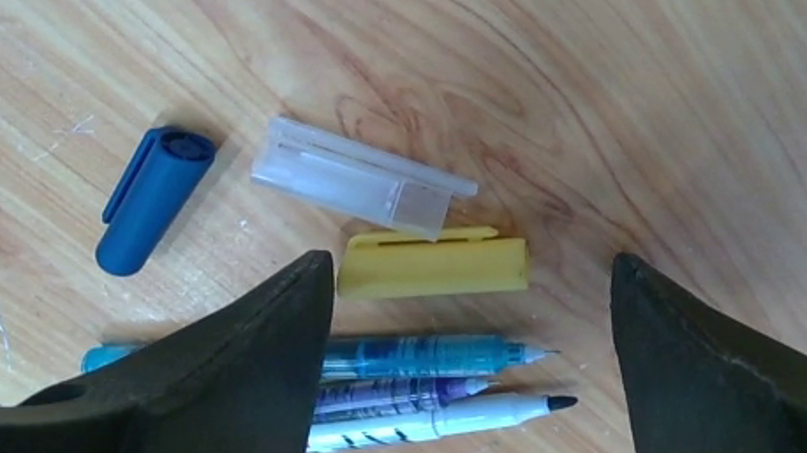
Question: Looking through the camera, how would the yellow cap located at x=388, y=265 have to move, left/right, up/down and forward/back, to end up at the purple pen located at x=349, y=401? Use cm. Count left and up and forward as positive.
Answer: [1.3, -3.8, 2.6]

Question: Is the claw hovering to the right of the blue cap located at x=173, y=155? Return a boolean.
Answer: True

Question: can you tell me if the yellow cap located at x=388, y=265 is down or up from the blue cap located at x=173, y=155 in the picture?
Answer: down

